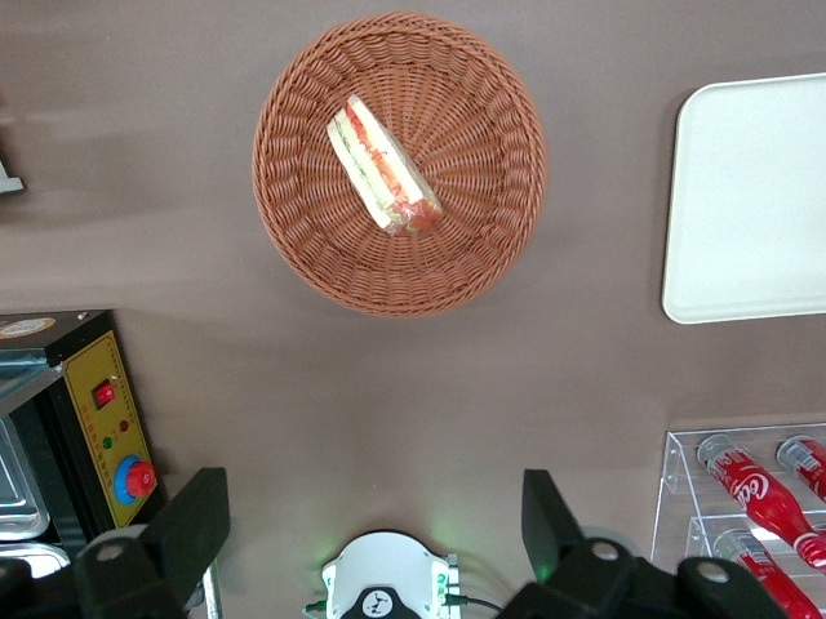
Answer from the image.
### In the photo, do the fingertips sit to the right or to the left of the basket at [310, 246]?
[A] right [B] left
A

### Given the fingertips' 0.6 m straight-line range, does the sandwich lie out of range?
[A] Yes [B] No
B

